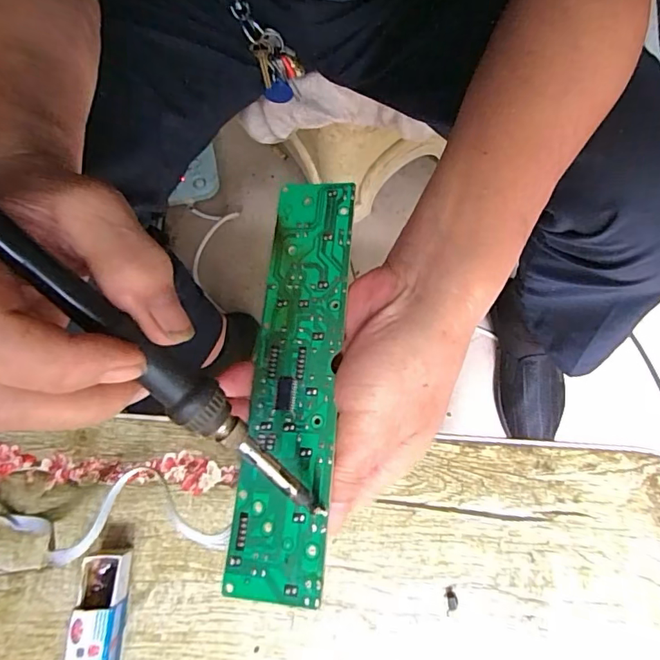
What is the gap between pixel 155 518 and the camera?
31.0 centimetres

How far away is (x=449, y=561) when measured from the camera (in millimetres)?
291

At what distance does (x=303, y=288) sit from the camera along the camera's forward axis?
265mm

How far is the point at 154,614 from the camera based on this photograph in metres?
0.301

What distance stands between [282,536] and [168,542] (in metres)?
0.097

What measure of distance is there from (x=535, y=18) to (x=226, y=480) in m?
0.328

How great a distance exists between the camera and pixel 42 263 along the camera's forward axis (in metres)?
0.176

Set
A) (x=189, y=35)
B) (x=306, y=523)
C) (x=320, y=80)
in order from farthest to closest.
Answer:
(x=320, y=80)
(x=189, y=35)
(x=306, y=523)

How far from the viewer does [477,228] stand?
234 mm

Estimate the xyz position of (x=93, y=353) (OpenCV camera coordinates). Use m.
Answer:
(-0.077, 0.005, 0.171)

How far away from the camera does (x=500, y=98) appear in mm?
247

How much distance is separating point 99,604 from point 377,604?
0.145 metres

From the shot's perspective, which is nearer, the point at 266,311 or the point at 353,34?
the point at 266,311

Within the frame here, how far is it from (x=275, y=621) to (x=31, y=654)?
129mm

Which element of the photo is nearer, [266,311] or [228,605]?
[266,311]

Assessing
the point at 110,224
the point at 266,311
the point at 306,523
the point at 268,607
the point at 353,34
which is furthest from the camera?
the point at 353,34

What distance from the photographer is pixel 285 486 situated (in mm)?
225

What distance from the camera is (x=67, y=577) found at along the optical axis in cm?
30.7

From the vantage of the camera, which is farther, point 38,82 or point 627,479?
point 627,479

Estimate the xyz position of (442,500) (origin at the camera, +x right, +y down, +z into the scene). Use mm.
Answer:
(68, 96, 296)

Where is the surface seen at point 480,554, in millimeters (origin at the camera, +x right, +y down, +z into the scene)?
(88, 122, 290)

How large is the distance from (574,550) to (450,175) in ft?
0.732

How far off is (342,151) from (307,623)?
562mm
